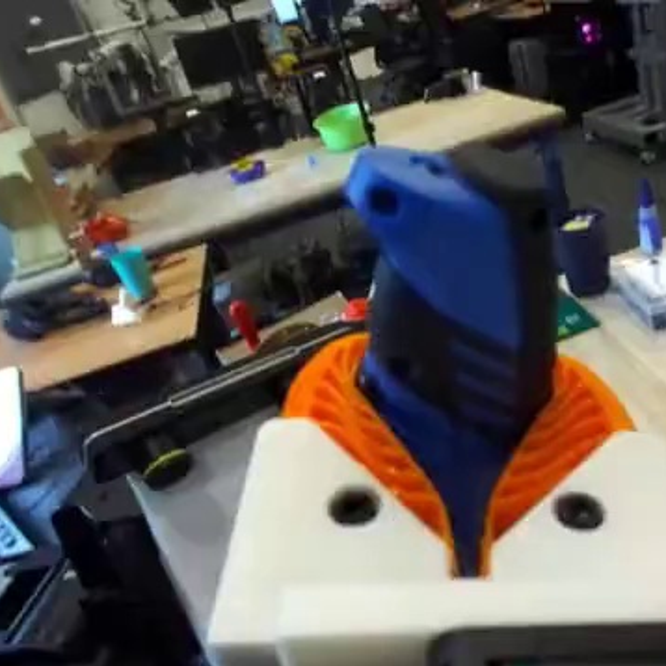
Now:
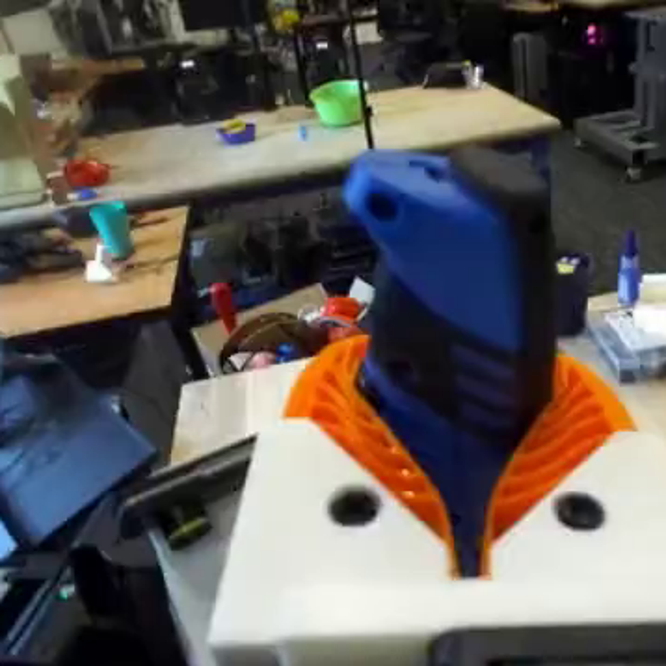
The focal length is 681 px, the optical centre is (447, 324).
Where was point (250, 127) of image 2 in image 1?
[259, 164]
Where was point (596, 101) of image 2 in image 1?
[601, 93]
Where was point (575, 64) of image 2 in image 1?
[574, 59]
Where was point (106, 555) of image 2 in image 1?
[88, 512]
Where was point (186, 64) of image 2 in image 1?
[191, 113]
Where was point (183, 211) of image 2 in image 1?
[201, 249]
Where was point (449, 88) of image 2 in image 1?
[449, 97]
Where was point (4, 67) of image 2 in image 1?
[17, 139]
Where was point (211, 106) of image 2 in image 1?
[223, 154]
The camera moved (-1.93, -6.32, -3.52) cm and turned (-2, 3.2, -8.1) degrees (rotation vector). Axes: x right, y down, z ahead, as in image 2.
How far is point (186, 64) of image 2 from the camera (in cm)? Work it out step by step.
In image 1: (191, 113)
Lens distortion: small
Corrected for the turn = (191, 113) rotated by (2, -3.2, 8.1) degrees = (179, 44)
Parallax in y = 44 - 64 = -20 px
Pixels from centre = 44 - 324 = -280 px
Depth = (focal length × move down - pixels from centre × move ahead) / parallax = (681 × (-6.32) - (-280) × (-3.52)) / (-20) = (-4303.92 - 985.6) / (-20) = -5289.52 / (-20) = 264.5 cm
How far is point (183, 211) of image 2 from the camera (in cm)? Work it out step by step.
In image 1: (201, 249)
Lens distortion: small
Corrected for the turn = (201, 249) rotated by (2, -3.2, 8.1) degrees = (171, 185)
Parallax in y = 185 - 211 = -26 px
Pixels from centre = 185 - 324 = -139 px
Depth = (focal length × move down - pixels from centre × move ahead) / parallax = (681 × (-6.32) - (-139) × (-3.52)) / (-26) = (-4303.92 - 489.28) / (-26) = -4793.2 / (-26) = 184.4 cm
